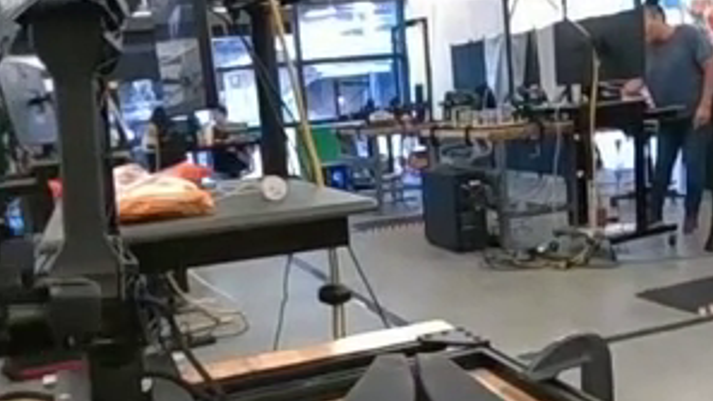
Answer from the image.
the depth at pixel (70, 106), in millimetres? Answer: 676 millimetres
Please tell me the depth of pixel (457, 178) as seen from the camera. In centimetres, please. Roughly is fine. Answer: 494 centimetres
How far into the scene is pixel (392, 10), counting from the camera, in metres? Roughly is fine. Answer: 5.49 metres
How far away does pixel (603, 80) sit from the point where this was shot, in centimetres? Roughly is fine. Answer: 460 centimetres
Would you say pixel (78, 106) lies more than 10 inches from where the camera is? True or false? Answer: True
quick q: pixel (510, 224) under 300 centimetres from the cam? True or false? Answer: False
